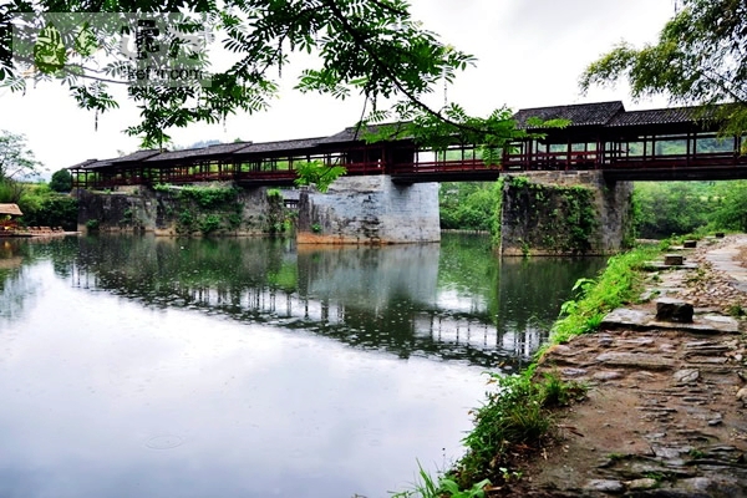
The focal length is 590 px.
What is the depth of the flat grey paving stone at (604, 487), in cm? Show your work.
Opposite edges: (584, 485), (624, 489)
Actual span ≈ 16.8 cm
Span in pixels = √((624 − 584)² + (489 − 485)²) = 40 px
Distance from the camera = focal length × actual span ÷ span in pixels = 590 × 16.8 ÷ 40 = 247.8 cm
